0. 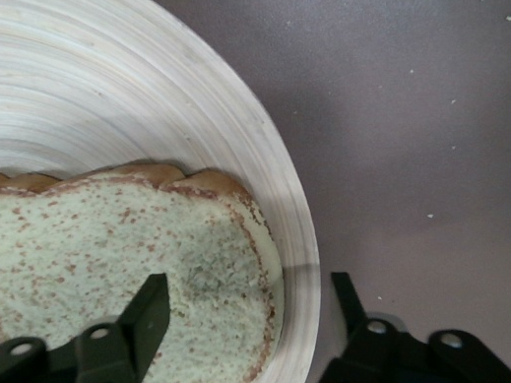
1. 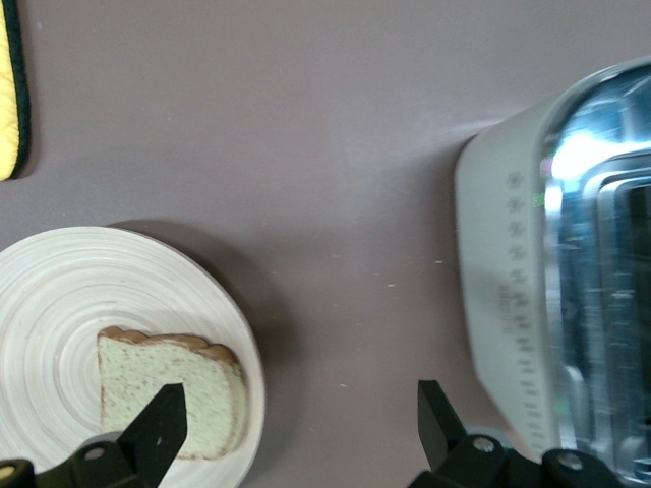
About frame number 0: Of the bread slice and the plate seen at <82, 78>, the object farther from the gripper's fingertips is the plate.
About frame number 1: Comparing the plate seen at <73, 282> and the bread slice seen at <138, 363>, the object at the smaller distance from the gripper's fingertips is the bread slice.
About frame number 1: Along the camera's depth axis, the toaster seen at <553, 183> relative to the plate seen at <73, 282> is closer.
